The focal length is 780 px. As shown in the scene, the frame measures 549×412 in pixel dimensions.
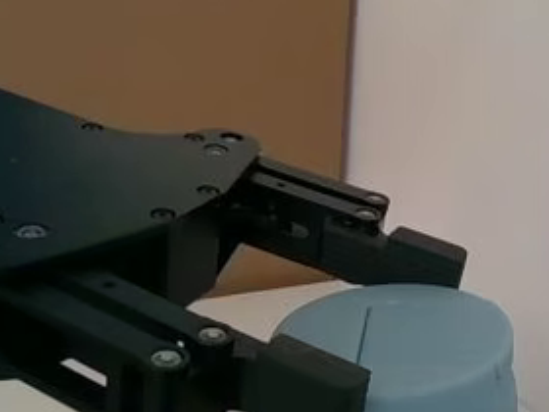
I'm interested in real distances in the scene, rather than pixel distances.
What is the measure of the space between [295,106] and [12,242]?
28.76 inches

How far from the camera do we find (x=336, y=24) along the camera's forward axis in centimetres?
85.2

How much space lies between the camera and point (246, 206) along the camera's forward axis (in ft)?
0.645

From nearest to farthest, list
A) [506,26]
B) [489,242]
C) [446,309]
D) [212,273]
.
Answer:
[446,309] → [212,273] → [506,26] → [489,242]

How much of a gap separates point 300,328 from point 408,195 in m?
0.664

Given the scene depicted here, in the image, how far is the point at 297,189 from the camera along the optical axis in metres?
0.192

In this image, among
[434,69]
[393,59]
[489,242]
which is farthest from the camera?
[393,59]

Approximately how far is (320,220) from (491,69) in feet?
1.732

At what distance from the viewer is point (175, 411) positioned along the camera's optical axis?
0.422 ft

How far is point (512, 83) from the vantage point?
64.4 centimetres

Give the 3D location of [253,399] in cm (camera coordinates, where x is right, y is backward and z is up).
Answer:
(-0.3, -13.3, -3.3)

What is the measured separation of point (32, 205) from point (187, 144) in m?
0.048

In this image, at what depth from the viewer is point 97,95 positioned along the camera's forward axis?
2.564ft

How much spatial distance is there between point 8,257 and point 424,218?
674 mm

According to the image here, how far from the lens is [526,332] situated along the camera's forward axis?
2.159ft

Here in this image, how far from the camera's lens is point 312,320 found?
0.527 feet

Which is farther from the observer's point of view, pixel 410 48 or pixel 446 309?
pixel 410 48

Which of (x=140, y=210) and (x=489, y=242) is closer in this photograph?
(x=140, y=210)

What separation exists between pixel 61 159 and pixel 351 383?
0.292 feet

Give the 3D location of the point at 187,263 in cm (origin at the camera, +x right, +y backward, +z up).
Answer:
(-1.8, -17.1, -1.3)

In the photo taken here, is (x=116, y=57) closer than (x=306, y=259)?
No

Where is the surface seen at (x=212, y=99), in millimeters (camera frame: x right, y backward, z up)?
(-61, -825, 111)

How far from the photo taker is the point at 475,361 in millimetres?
138
